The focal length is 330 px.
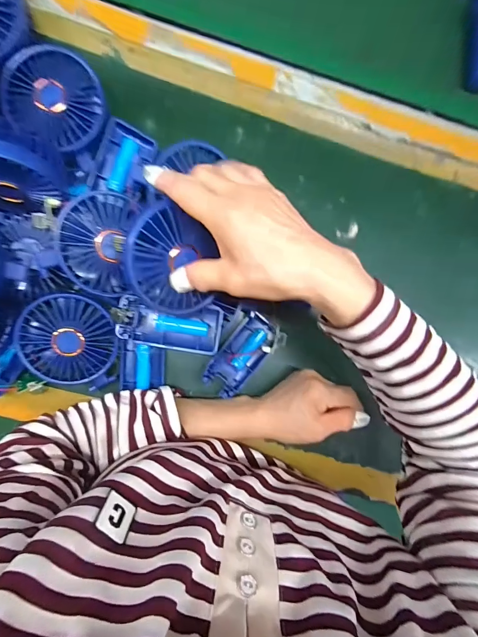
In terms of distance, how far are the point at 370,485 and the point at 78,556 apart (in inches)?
13.20

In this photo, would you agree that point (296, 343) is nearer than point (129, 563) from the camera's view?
No

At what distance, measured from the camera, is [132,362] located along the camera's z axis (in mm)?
349

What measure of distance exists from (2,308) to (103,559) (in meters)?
0.245

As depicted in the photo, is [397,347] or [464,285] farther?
[464,285]

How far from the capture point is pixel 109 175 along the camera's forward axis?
0.330 metres

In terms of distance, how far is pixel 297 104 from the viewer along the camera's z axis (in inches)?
14.70

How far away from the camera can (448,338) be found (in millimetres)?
410

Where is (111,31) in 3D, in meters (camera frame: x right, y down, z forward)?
(-0.127, -0.279, 0.356)

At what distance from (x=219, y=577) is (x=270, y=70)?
0.455m

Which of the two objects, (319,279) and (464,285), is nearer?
(319,279)

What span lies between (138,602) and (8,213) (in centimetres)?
32.3

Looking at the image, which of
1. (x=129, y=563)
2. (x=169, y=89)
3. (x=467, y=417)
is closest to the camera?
(x=129, y=563)

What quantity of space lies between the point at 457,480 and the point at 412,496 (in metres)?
0.042

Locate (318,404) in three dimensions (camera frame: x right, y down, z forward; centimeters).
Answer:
(7.4, 8.4, 31.2)

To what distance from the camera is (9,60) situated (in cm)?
30.9

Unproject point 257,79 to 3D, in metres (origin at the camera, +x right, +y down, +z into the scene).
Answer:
(0.018, -0.244, 0.376)

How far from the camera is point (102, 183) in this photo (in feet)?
1.083

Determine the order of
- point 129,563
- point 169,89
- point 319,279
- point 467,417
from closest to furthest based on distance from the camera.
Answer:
1. point 129,563
2. point 319,279
3. point 467,417
4. point 169,89

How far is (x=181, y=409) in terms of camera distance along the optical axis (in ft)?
1.093

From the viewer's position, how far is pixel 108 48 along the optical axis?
13.96 inches

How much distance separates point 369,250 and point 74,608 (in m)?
0.415

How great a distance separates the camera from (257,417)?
1.056 feet
